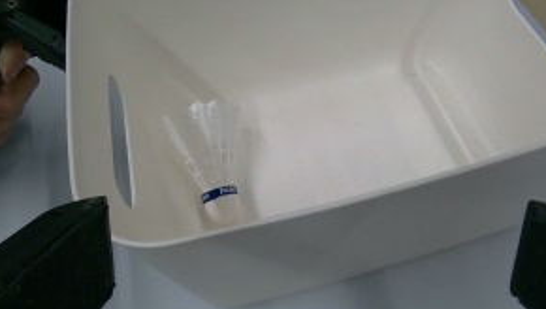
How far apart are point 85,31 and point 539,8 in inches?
14.85

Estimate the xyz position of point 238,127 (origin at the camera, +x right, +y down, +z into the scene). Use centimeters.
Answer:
(-2.6, -2.0, 30.6)

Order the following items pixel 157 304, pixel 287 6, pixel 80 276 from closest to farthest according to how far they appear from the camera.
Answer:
pixel 80 276 → pixel 157 304 → pixel 287 6

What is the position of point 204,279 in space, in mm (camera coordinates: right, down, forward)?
(-30, 55, 176)

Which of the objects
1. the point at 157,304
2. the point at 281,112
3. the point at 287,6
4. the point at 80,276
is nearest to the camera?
the point at 80,276

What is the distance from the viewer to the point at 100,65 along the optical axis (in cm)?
22.8

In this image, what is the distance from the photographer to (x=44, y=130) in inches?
13.49

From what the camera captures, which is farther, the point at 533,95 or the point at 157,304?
the point at 533,95

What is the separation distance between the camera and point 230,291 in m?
0.20

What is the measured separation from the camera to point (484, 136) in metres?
0.28

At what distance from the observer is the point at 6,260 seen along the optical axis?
6.0 centimetres

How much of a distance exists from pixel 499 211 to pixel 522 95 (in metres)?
0.10

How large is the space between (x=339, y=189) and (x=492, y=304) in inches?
4.28

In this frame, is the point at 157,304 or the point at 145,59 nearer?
the point at 157,304

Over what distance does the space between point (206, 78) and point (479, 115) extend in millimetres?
196

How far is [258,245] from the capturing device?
0.15 m

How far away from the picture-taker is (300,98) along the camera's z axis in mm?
323

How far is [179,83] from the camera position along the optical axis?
29.3cm

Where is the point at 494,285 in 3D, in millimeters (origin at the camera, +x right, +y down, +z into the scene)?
(119, 70, 215)

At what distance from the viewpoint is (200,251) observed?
14.6 centimetres

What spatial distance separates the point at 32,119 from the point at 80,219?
33.1 centimetres

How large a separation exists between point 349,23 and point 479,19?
0.09 meters

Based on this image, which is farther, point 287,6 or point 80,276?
point 287,6
